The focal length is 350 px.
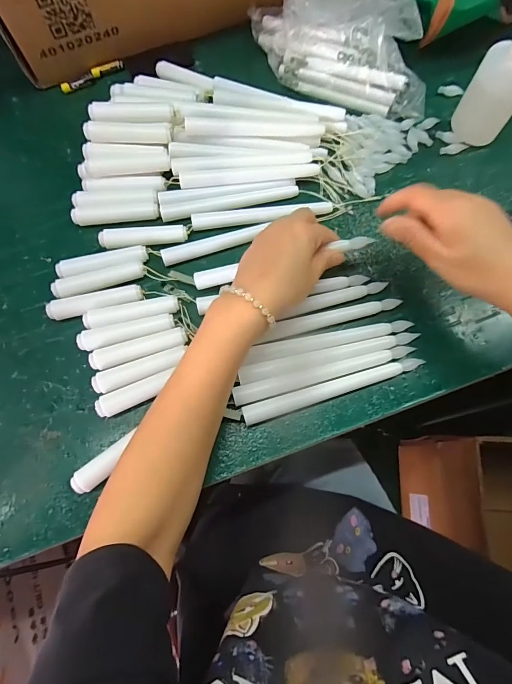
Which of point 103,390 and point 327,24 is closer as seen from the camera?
point 103,390

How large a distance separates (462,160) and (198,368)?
38.5cm

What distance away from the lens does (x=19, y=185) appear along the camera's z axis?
39.3cm

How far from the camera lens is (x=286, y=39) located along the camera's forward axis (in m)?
0.408

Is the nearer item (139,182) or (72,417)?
(72,417)

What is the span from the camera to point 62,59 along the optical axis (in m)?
0.416

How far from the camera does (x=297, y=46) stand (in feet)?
1.354

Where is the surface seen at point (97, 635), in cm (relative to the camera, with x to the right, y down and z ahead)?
(-8.1, 15.0, 18.1)

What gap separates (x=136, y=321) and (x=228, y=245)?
12.5 cm

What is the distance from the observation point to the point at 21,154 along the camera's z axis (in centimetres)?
40.6

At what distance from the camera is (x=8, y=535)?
0.296 meters

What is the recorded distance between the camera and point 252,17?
44.7cm

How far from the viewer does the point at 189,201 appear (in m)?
0.377

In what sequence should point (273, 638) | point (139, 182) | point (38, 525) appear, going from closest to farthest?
1. point (273, 638)
2. point (38, 525)
3. point (139, 182)

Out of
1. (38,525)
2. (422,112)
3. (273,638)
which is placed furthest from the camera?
(422,112)

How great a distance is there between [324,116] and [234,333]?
0.923 ft

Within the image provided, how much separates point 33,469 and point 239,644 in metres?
0.221

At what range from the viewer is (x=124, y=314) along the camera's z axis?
13.29 inches

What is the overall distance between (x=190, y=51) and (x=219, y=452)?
0.494 meters

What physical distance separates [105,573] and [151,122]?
0.409 metres

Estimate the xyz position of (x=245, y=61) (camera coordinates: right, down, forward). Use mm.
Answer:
(-13, -352, 446)

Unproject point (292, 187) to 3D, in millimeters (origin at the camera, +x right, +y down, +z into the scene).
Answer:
(40, -168, 386)

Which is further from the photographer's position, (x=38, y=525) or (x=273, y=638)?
(x=38, y=525)
